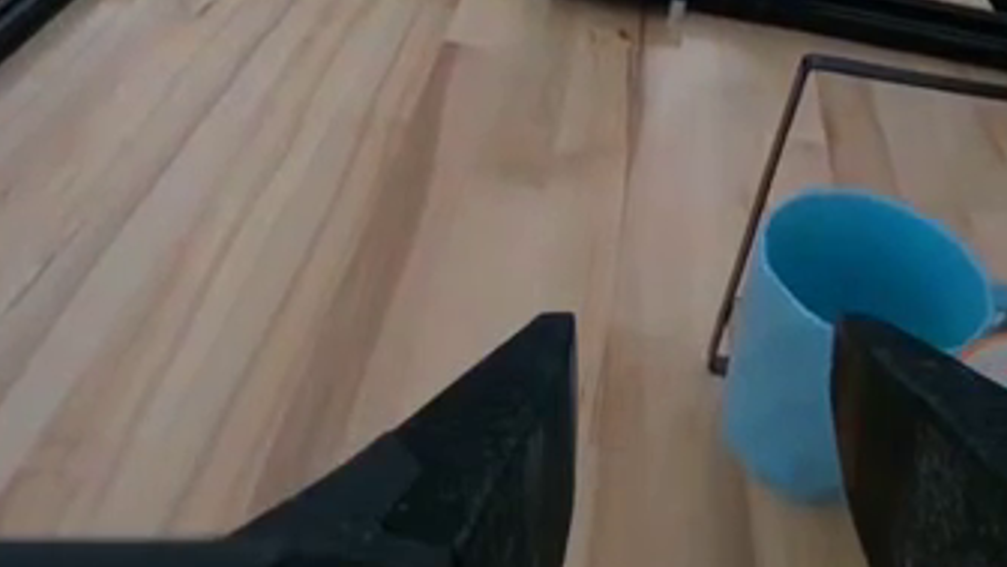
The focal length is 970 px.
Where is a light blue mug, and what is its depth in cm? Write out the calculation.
Pixel: (855, 259)
Edge pixels: (723, 428), (943, 229)
Apparent span = √((943 − 723)² + (428 − 229)²) = 297 px
Physical span ≈ 12.1 cm
Distance = focal length × physical span / apparent span = 970 × 12.1 / 297 = 39.5 cm
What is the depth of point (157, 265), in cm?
48.5
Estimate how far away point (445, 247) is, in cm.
53.6
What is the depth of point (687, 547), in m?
0.417
